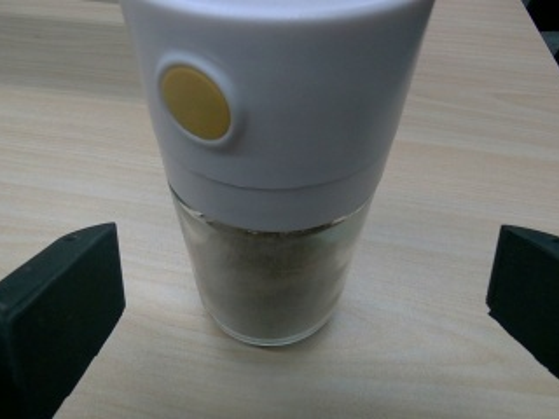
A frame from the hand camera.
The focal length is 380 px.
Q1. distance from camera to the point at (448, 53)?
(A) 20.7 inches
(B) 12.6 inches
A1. B

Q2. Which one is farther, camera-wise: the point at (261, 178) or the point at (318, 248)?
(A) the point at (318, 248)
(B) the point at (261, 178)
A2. A

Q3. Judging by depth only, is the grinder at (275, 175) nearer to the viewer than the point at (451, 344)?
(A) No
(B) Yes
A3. B

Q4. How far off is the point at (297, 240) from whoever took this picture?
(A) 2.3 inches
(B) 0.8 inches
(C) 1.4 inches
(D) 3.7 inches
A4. D

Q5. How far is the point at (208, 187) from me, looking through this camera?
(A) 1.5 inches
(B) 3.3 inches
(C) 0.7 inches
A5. B

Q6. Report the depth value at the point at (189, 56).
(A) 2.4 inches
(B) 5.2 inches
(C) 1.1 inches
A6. A

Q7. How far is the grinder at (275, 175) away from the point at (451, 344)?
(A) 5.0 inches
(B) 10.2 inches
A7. A

